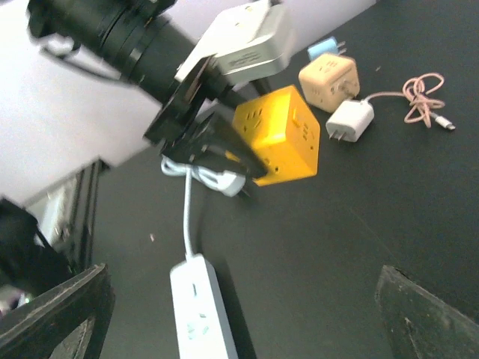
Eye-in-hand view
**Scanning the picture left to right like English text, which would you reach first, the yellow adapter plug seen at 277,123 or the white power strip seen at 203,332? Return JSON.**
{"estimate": "the white power strip"}

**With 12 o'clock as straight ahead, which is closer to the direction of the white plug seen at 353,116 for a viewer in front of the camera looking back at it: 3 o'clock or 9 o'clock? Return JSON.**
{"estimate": "9 o'clock"}

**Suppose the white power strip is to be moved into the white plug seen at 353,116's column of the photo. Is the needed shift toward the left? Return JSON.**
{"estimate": "no"}

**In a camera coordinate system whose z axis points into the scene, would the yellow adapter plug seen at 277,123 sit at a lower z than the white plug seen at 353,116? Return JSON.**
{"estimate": "yes"}

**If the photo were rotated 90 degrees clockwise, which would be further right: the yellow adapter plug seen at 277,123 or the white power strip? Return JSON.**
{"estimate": "the yellow adapter plug"}

